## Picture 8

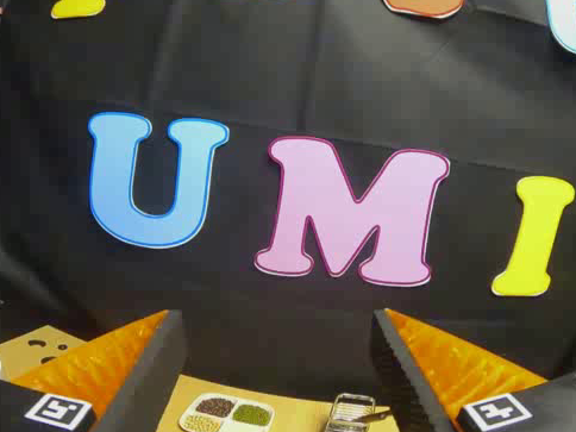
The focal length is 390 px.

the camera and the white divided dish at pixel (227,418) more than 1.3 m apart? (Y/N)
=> N.
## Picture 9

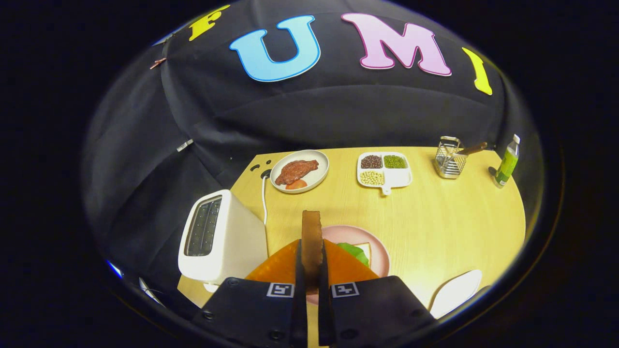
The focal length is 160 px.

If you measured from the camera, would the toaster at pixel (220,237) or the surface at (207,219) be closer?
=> The toaster at pixel (220,237).
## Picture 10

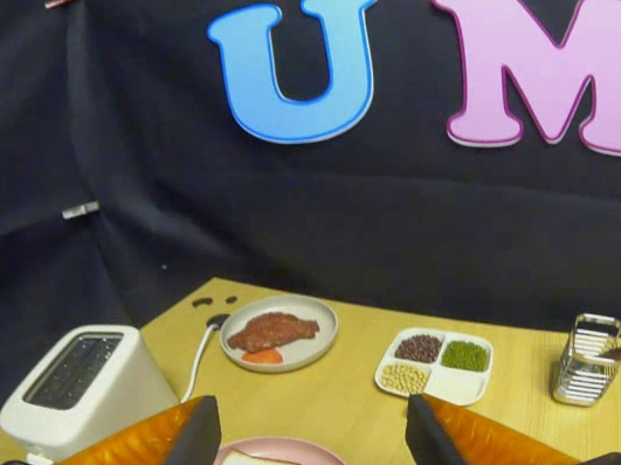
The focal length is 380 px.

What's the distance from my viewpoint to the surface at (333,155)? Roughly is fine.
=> About 0.65 m.
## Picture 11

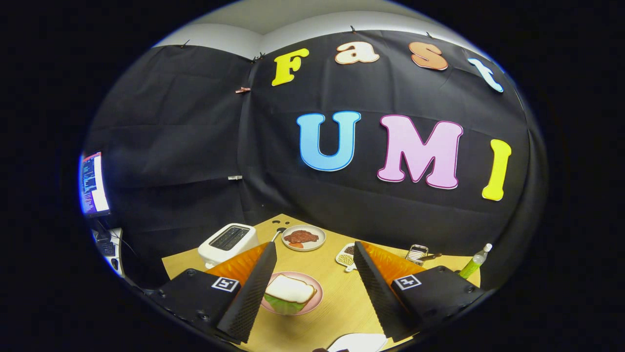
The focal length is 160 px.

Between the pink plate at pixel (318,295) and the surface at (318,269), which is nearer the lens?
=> The pink plate at pixel (318,295).
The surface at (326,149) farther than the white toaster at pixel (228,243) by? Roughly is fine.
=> About 0.34 m.
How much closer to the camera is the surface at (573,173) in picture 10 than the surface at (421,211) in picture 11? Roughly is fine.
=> 0.09 m.
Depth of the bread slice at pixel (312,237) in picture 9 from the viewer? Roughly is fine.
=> About 0.13 m.
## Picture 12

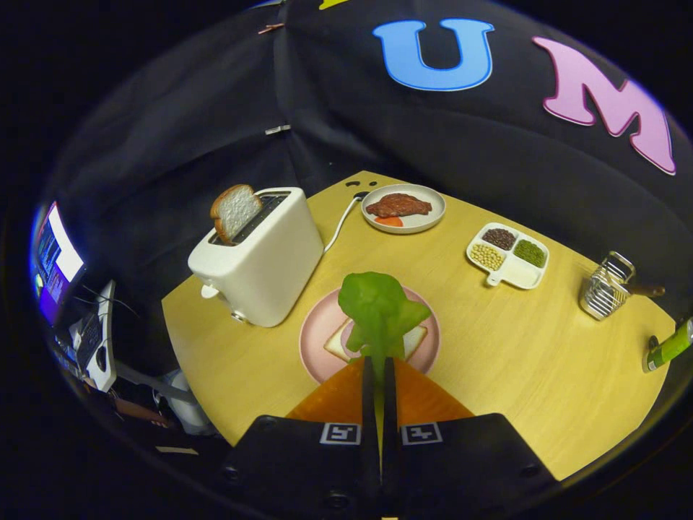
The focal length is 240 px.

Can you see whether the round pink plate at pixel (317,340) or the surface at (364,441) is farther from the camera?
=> The round pink plate at pixel (317,340).
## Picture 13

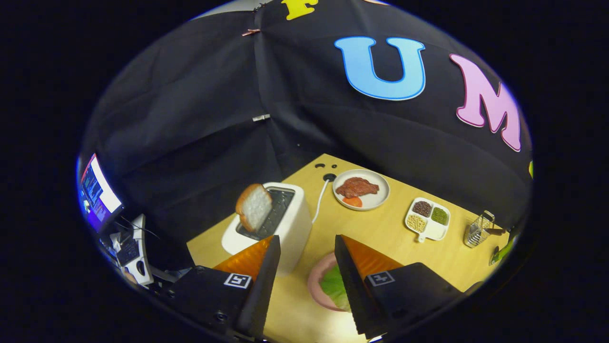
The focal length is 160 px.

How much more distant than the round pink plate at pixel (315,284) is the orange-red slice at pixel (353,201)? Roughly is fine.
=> About 0.23 m.
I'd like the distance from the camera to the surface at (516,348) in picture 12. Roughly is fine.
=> About 0.26 m.
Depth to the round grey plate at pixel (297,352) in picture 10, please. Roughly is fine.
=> About 0.59 m.
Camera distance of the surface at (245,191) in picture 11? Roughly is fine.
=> About 1.11 m.
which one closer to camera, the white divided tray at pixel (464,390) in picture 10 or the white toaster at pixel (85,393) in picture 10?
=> The white toaster.
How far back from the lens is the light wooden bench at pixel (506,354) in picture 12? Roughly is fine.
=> About 0.26 m.
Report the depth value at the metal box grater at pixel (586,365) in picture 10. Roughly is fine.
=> About 0.35 m.
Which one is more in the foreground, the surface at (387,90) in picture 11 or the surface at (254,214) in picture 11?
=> The surface at (387,90) in picture 11.
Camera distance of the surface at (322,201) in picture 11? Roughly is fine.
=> About 0.82 m.
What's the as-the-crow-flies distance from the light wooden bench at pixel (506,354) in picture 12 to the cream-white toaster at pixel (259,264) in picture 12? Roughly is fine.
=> About 0.38 m.
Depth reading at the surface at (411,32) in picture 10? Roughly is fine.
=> About 0.48 m.
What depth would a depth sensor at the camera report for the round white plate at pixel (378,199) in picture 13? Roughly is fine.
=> About 0.49 m.
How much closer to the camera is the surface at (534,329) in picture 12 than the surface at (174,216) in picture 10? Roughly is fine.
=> 0.69 m.
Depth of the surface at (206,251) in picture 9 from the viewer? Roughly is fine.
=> About 0.19 m.
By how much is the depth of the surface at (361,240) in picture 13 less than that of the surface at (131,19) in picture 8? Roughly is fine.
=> 0.36 m.
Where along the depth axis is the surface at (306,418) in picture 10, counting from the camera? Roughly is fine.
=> About 0.45 m.
